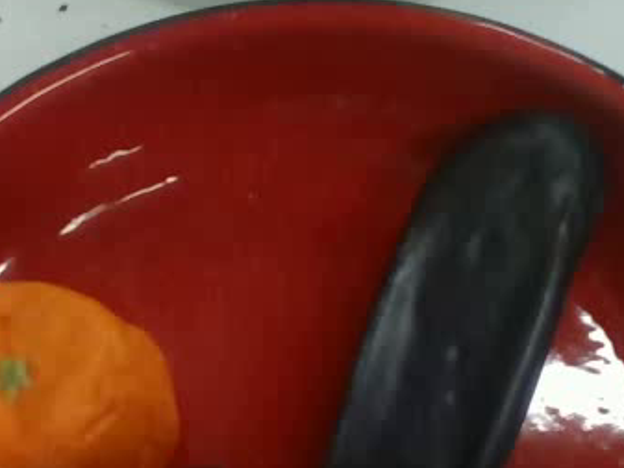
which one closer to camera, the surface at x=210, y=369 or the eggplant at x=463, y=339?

the eggplant at x=463, y=339

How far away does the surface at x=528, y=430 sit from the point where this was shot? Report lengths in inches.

10.7in

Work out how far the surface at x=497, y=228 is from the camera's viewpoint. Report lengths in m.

0.250m

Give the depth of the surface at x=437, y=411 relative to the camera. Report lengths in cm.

23.0cm

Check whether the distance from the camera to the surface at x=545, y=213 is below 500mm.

yep

